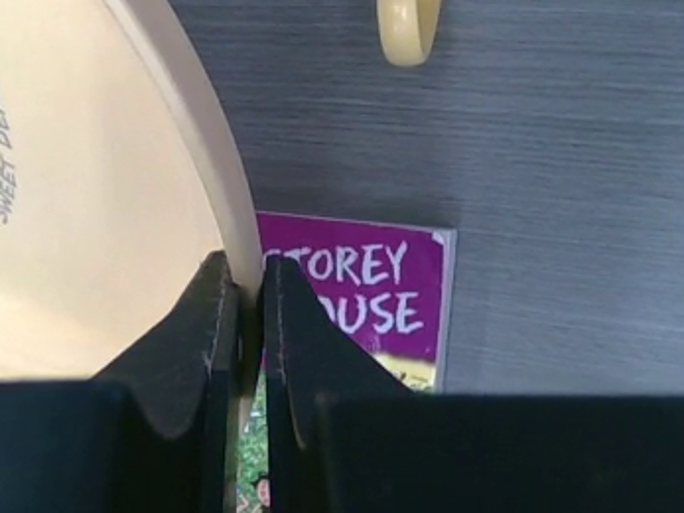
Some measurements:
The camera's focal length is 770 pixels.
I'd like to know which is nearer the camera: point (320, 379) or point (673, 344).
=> point (320, 379)
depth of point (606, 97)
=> approx. 33.1 cm
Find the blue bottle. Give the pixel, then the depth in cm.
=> blue bottle not found
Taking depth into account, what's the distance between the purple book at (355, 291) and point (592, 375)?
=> approx. 10.4 cm
